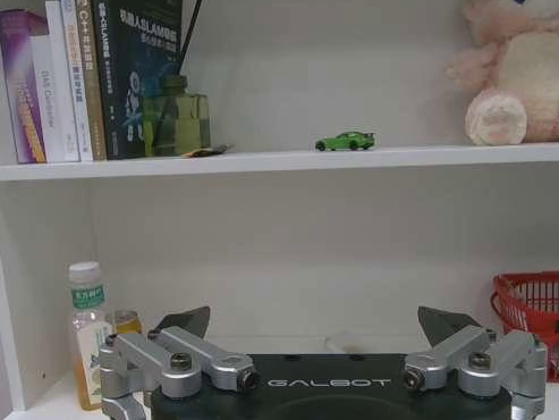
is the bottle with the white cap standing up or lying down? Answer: it's standing upright on the lower shelf.
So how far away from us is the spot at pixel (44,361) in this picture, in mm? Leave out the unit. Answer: 683
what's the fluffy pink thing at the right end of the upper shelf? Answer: a stuffed toy
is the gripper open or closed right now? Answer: wide open
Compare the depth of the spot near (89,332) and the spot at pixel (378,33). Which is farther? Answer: spot at pixel (378,33)
